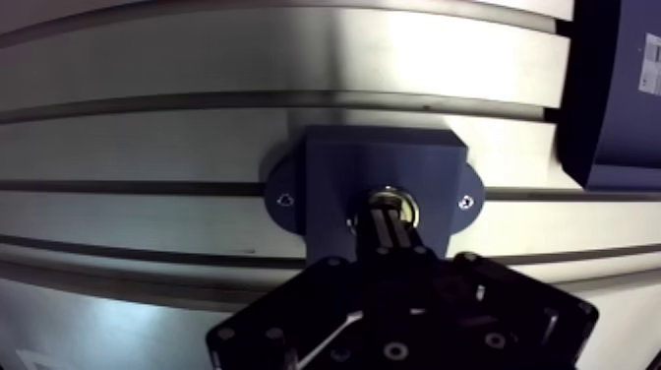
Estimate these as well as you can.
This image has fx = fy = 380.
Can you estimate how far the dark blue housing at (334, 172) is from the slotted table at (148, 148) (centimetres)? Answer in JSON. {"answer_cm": 10.4}
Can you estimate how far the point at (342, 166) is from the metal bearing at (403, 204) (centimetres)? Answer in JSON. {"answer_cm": 3.4}
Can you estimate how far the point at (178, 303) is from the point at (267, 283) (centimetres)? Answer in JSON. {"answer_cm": 6.2}
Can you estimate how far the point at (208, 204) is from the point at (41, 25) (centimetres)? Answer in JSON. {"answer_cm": 15.1}
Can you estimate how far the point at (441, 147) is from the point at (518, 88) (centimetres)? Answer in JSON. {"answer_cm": 6.0}
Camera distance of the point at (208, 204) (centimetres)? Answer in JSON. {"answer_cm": 20.8}
